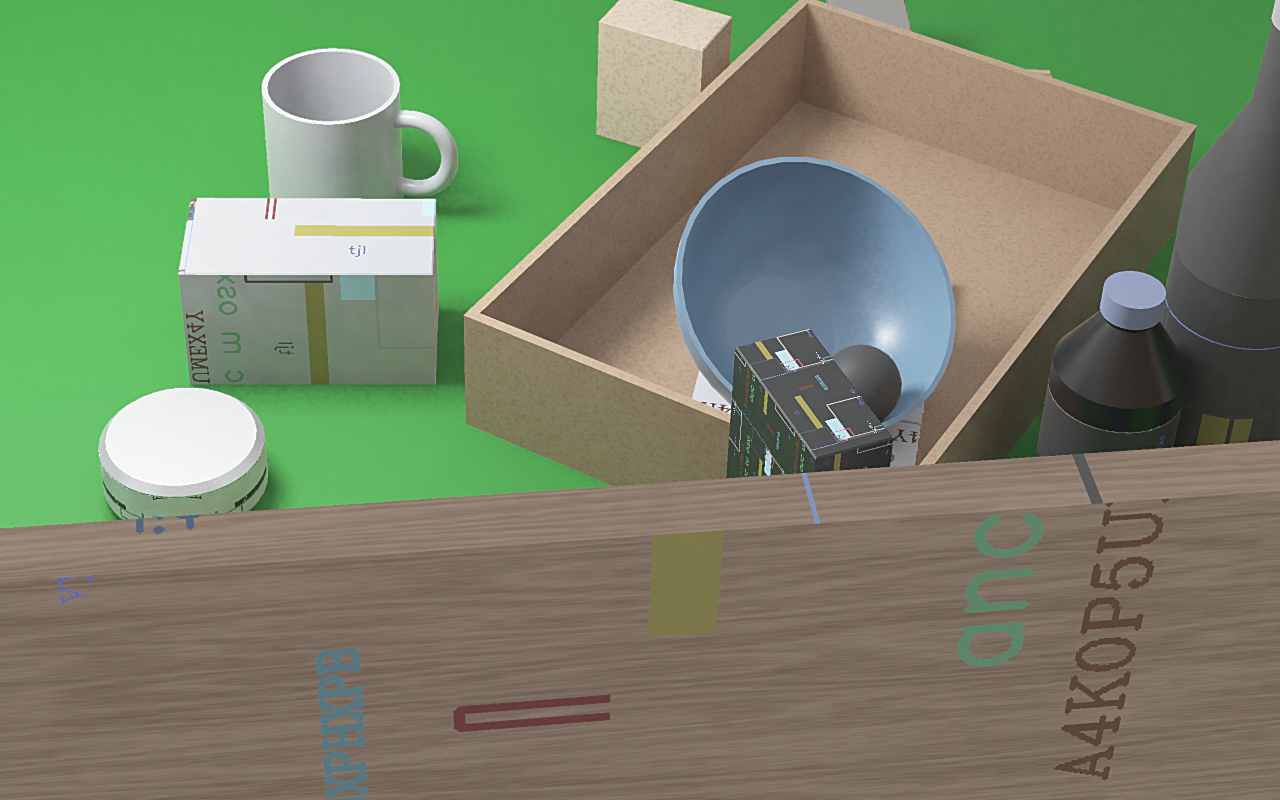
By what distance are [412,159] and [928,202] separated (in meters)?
0.317

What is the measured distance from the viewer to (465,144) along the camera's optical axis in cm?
160.9

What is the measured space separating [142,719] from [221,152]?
0.939 metres

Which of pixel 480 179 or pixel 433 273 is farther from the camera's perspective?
pixel 480 179

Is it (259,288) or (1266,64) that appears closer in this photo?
(1266,64)

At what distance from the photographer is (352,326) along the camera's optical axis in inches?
55.20

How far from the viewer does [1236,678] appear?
0.744m

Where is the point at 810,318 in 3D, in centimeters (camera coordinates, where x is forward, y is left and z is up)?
(142.3, -9.3, 4.5)

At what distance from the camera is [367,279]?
1.382 metres

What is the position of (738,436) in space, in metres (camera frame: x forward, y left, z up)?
(1.219, -0.046, -0.017)

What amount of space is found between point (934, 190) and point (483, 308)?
35.0 cm

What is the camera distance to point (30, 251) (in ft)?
4.964

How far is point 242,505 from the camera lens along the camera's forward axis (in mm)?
1335

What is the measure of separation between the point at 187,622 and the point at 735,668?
15.0 cm

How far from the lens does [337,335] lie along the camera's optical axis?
140.6cm

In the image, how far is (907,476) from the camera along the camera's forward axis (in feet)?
2.286

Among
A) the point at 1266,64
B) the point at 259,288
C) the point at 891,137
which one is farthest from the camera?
the point at 891,137

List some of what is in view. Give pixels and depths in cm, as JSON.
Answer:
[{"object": "can", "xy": [183, 455], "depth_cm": 132.8}, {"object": "bowl", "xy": [813, 273], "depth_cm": 143.1}]
